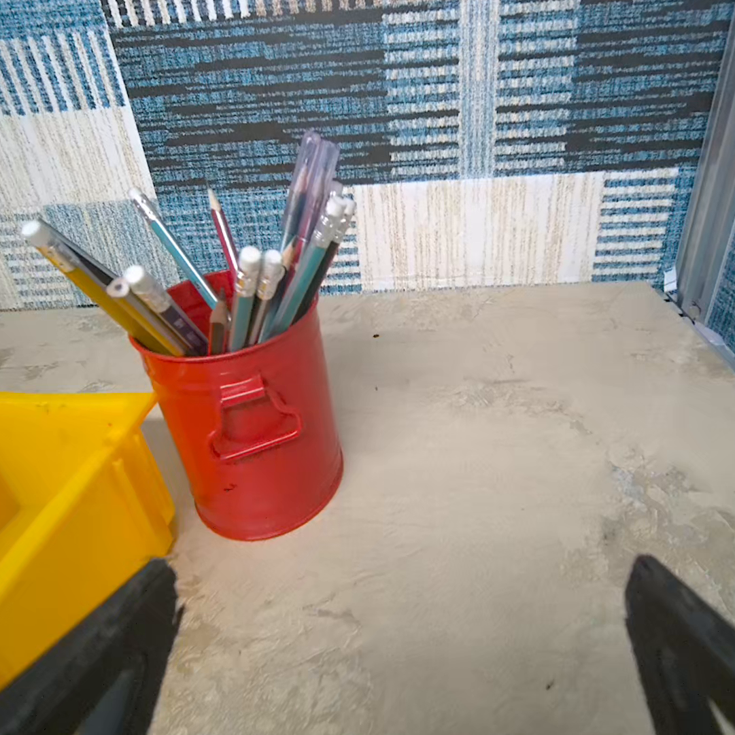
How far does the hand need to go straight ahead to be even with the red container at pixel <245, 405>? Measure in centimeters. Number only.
11.4
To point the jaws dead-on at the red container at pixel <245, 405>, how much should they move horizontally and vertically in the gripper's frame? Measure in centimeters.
left 6.9 and down 3.7
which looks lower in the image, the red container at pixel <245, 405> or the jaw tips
the jaw tips
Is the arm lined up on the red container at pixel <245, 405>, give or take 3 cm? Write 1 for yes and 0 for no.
0
